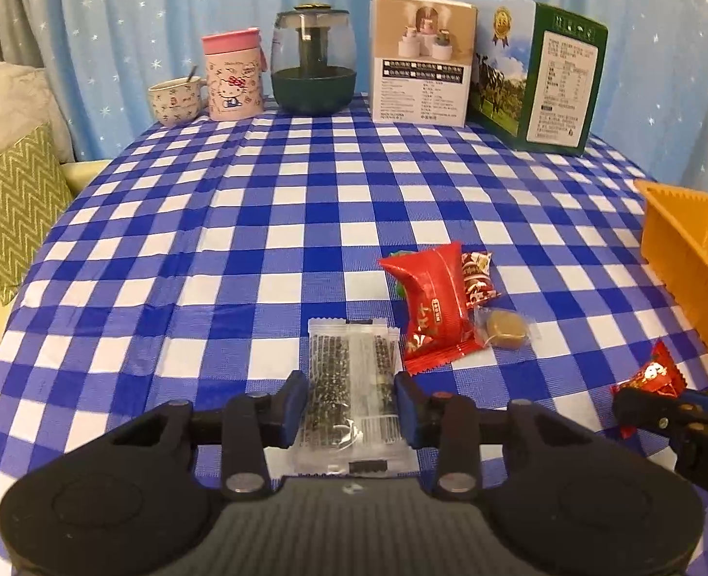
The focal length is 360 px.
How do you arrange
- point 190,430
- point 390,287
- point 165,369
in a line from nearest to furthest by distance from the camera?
point 190,430 < point 165,369 < point 390,287

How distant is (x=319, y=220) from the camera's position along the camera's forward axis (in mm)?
289

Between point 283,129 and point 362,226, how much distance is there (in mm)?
247

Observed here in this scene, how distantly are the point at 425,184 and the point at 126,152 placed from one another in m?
0.409

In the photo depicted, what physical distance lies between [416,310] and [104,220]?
304mm

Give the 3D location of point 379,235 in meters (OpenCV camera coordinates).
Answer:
(0.020, -0.040, 0.277)

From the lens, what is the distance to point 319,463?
0.128 m

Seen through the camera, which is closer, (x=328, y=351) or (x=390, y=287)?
(x=328, y=351)

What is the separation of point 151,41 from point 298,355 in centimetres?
93.3

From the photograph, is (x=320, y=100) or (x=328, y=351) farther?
(x=320, y=100)

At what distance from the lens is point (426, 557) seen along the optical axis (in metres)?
0.042

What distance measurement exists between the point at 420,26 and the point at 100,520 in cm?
51.9

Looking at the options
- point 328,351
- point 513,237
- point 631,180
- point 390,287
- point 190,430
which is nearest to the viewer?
point 190,430

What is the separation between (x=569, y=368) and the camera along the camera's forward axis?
19.3 cm

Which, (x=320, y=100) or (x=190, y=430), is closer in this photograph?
(x=190, y=430)

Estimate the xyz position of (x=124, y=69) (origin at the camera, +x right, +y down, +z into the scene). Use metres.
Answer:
(-0.656, -0.627, 0.743)

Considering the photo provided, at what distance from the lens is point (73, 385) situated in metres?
0.170

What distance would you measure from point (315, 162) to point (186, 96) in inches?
11.43

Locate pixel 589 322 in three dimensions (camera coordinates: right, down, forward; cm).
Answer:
(16.8, 2.5, 21.9)

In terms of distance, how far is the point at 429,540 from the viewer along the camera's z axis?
0.046 metres

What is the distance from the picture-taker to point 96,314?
0.694ft

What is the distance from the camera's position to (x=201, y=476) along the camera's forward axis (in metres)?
0.140

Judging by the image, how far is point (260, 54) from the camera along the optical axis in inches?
17.88
